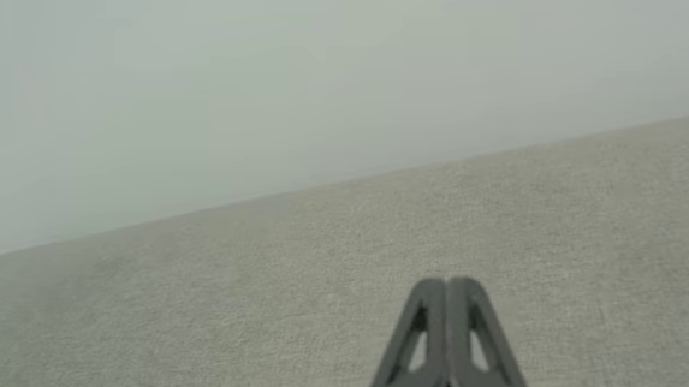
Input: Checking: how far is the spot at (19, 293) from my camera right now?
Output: 54.2cm
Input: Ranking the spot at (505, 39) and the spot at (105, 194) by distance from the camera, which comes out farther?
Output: the spot at (105, 194)
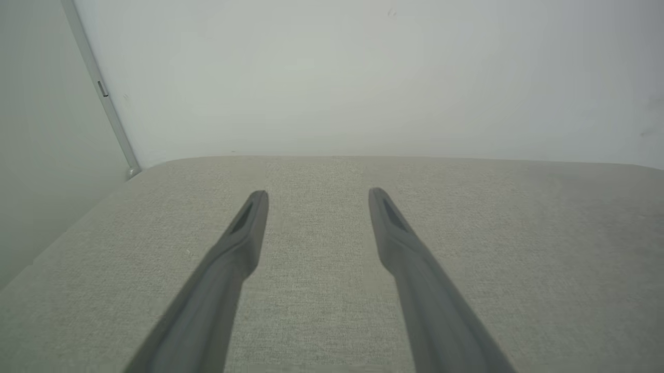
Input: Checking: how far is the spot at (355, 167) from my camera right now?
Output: 44.9cm
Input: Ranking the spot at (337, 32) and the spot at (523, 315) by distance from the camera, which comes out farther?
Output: the spot at (337, 32)
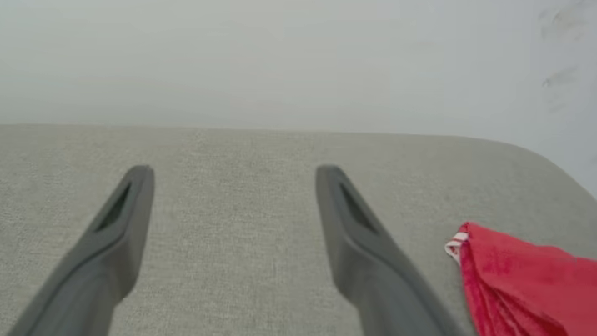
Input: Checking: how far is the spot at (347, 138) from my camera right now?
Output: 50.3cm
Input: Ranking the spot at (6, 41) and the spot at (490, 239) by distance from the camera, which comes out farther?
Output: the spot at (6, 41)
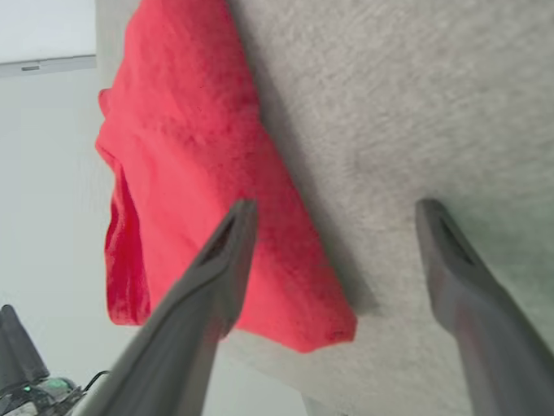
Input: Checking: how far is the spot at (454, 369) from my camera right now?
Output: 12.4cm
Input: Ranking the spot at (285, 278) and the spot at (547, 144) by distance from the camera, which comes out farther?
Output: the spot at (285, 278)
